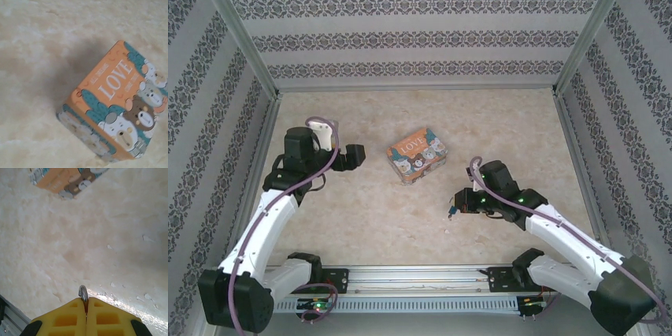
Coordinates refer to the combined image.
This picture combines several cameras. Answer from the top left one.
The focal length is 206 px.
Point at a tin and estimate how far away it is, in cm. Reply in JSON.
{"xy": [117, 101], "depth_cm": 30.1}
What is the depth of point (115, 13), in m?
0.527
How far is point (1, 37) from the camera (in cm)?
37.0
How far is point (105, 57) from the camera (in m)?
0.335
